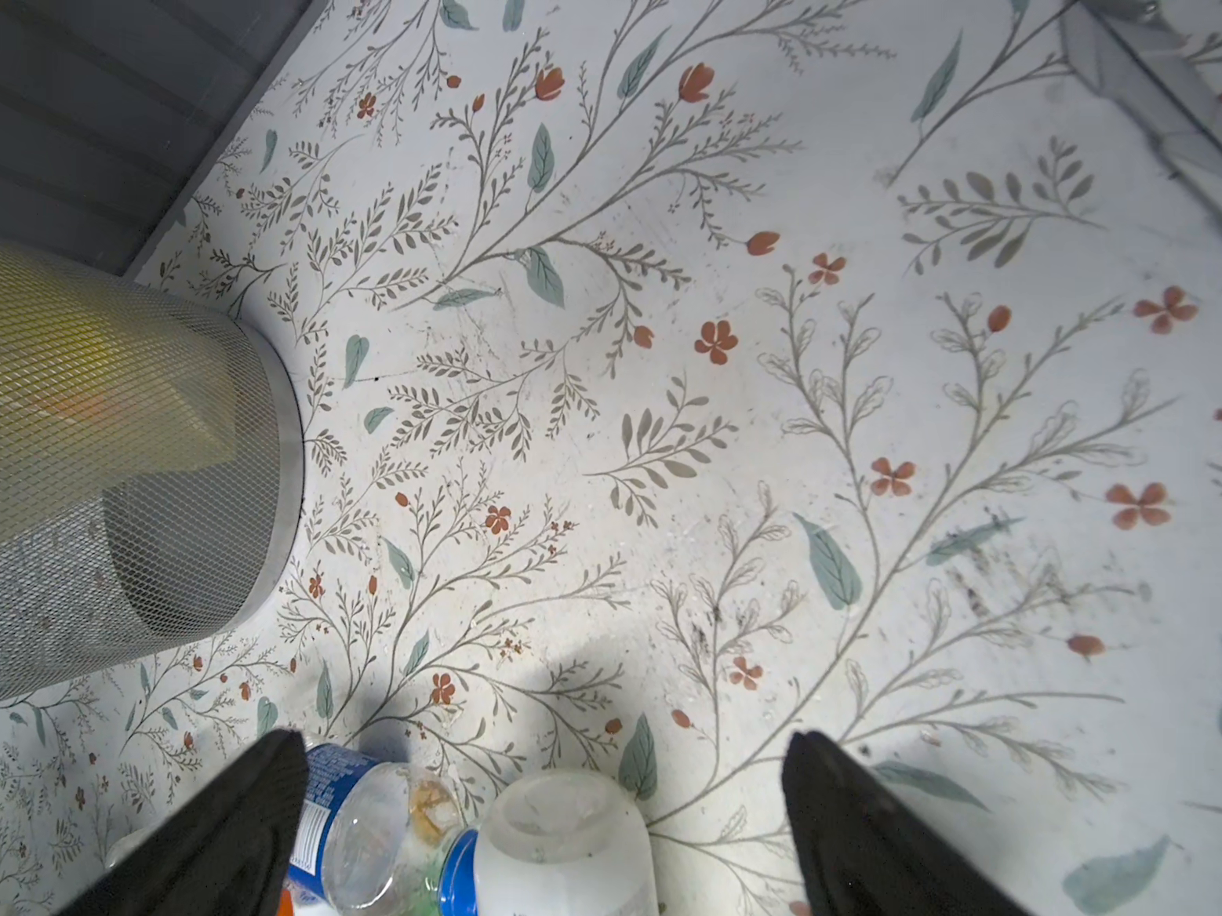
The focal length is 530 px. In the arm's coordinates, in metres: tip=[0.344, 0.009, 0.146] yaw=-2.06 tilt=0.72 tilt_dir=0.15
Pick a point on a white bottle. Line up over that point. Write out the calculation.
White bottle: at (565, 884)
Where the gripper would land: (708, 626)
Error right in the image ~ -0.038 m
Error up in the image ~ -0.073 m
Image right, in the arm's axes = (cos(yaw), sin(yaw)) = (cos(-2.06), sin(-2.06)) = (-0.470, -0.883)
Image up, in the arm's axes = (-sin(yaw), cos(yaw)) = (0.883, -0.470)
Move = error right * image right + error up * image up = -0.038 * (-0.470, -0.883) + (-0.073) * (0.883, -0.470) = (-0.047, 0.068) m
Target = tip + move = (0.344, 0.009) + (-0.047, 0.068) = (0.297, 0.077) m
Distance to move = sqrt((-0.047)**2 + 0.068**2) = 0.083 m
Lined up to begin with (within 0.02 m)? 0.083 >= 0.02, so no
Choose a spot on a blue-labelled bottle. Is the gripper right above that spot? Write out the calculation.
Blue-labelled bottle: at (382, 854)
Where the gripper would land: (708, 626)
Error right in the image ~ -0.136 m
Error up in the image ~ -0.100 m
Image right, in the arm's axes = (cos(yaw), sin(yaw)) = (cos(-2.06), sin(-2.06)) = (-0.470, -0.883)
Image up, in the arm's axes = (-sin(yaw), cos(yaw)) = (0.883, -0.470)
Move = error right * image right + error up * image up = -0.136 * (-0.470, -0.883) + (-0.100) * (0.883, -0.470) = (-0.024, 0.167) m
Target = tip + move = (0.344, 0.009) + (-0.024, 0.167) = (0.320, 0.176) m
Distance to move = sqrt((-0.024)**2 + 0.167**2) = 0.169 m
Lined up (within 0.02 m)? 0.169 >= 0.02, so no
